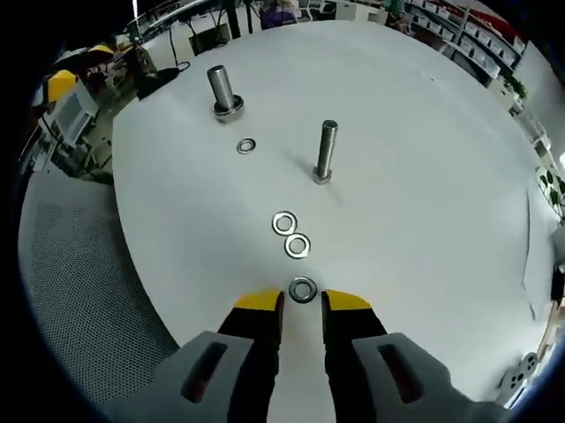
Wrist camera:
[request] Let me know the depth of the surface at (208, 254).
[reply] It's roughly 13.4 cm from the lens.
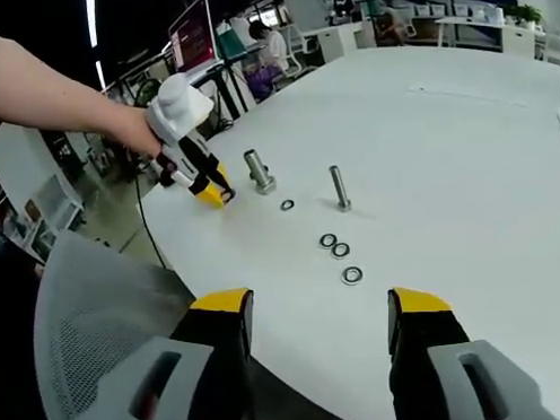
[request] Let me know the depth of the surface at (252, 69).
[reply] It's roughly 235.1 cm from the lens.
